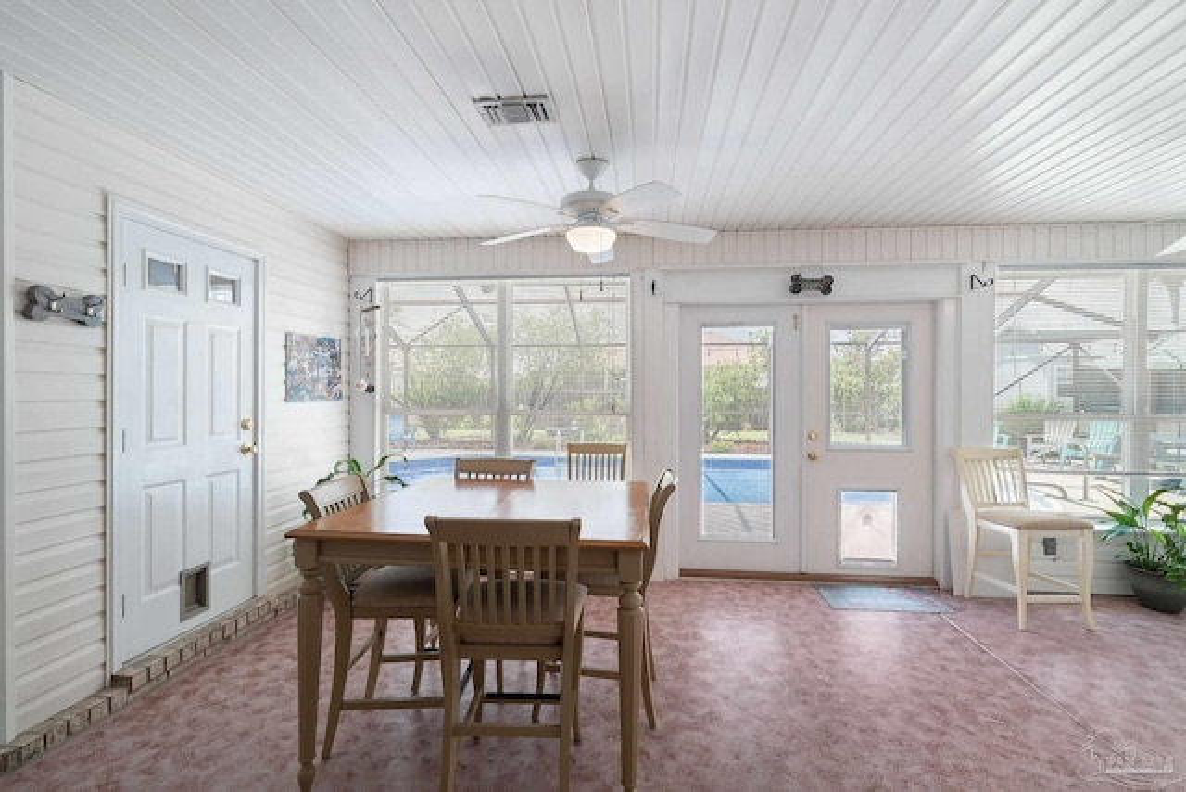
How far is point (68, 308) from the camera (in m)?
2.311
